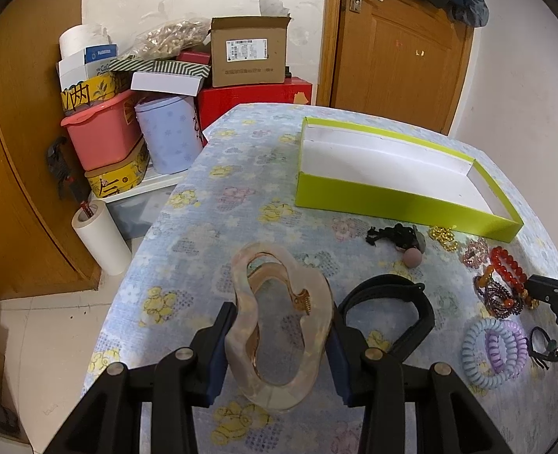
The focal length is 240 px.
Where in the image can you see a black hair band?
(394, 313)

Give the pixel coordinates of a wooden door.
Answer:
(398, 51)

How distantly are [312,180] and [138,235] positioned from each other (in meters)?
0.846

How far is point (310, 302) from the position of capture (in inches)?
4.01

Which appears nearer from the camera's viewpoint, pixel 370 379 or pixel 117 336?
pixel 370 379

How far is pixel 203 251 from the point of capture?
16.8 centimetres

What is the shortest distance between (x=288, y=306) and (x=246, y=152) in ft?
0.651

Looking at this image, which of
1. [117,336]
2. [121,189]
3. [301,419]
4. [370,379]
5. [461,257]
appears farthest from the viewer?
[121,189]

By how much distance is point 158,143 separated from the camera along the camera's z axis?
646 millimetres

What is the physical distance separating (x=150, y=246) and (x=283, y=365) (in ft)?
0.430

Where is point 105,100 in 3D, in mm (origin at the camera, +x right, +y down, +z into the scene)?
(-503, -383, 494)

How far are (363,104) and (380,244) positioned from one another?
3.260 feet

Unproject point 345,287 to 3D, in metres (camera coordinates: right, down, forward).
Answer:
(0.044, 0.039, 0.151)

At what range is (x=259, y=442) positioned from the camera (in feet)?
0.266

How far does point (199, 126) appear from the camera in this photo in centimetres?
72.4

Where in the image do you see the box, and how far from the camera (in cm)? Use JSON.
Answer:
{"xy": [398, 204], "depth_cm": 18.7}

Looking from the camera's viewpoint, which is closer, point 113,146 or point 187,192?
point 187,192

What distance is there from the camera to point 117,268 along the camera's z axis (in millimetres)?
697

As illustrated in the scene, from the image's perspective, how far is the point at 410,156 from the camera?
29.6cm

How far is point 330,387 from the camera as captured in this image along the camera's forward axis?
4.07 inches
